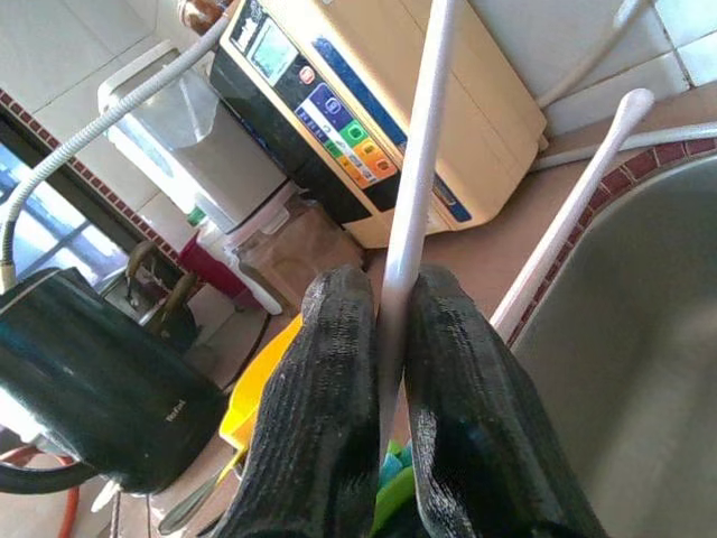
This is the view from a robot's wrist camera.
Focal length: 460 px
Relative to the camera, is pixel 446,56 nearer than pixel 706,47? Write 1 for yes and 0 for no.
1
Pixel 706,47 from pixel 71,142, distance? Measure in m.
0.576m
Which sits closer to the camera, pixel 667,93 or pixel 71,142, in this frame?
pixel 667,93
